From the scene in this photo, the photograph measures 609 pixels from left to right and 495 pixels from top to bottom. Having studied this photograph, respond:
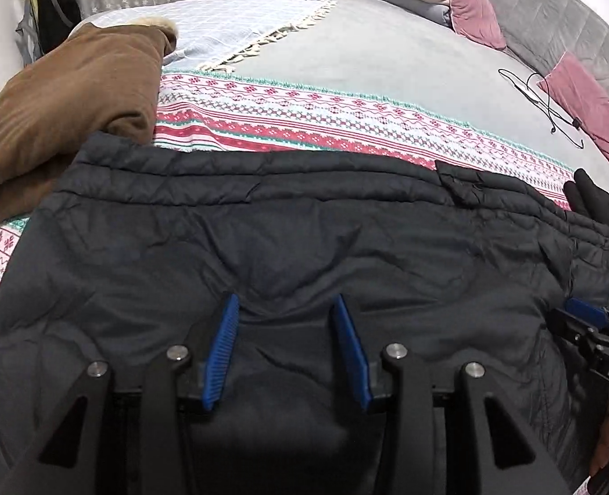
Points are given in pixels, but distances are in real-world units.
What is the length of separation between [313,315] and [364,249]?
0.157 ft

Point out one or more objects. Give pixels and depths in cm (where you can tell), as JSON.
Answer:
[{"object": "folded brown garment", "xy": [63, 97]}, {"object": "dark padded jacket", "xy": [296, 227], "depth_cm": 14.8}, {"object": "cable", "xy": [538, 93]}]

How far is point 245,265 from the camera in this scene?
13.4cm

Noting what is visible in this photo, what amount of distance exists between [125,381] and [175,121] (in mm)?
271

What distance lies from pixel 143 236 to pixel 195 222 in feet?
0.101

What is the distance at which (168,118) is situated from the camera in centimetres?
25.3

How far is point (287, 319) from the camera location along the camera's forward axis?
4.89 inches

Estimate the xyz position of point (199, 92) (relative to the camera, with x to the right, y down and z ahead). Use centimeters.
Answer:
(-13.0, -19.4, 29.2)

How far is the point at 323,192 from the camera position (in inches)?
6.54

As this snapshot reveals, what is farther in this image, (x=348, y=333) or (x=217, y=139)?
(x=217, y=139)

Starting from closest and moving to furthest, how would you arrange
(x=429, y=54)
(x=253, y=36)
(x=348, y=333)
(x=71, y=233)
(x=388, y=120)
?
(x=348, y=333) < (x=71, y=233) < (x=388, y=120) < (x=253, y=36) < (x=429, y=54)

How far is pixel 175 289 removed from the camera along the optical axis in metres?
0.120

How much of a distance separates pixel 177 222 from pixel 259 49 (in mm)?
415

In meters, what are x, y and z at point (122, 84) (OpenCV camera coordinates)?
(-0.159, -0.143, 0.174)

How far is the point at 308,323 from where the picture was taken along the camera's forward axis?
0.412ft

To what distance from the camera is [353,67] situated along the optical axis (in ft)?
1.250

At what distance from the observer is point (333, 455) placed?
89 millimetres

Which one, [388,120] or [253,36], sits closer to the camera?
[388,120]
